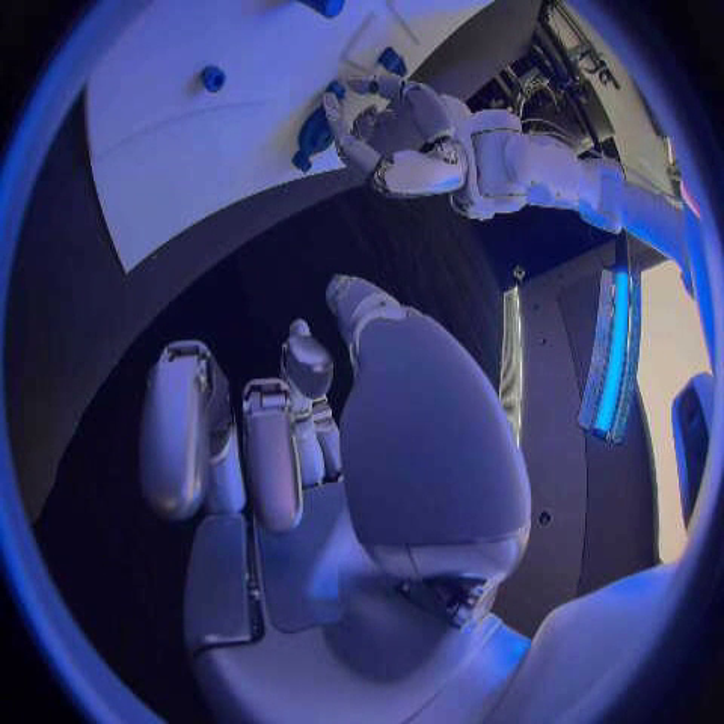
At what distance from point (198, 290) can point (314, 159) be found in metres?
0.235

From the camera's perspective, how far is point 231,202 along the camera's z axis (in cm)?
18.5

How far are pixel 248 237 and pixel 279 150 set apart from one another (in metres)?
0.150

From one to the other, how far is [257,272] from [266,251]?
3.8 cm

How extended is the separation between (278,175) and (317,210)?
20.0cm

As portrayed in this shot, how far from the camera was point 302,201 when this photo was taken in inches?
13.85

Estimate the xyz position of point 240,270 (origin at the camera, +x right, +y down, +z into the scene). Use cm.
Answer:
(-19.2, -12.1, 29.2)

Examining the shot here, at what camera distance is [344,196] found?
46.7 cm

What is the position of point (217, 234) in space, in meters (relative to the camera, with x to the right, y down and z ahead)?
(-0.197, -0.145, 0.227)

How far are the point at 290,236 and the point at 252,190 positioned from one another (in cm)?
16.0

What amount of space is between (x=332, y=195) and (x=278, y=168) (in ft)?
0.880

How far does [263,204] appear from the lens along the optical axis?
10.48 inches

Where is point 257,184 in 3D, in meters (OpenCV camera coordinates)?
(-0.124, -0.177, 0.198)

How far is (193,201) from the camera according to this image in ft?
0.444

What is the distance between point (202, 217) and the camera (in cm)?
16.3

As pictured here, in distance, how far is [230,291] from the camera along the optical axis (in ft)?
0.921

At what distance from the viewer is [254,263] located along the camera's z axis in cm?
30.9

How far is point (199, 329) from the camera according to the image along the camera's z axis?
24.7 centimetres
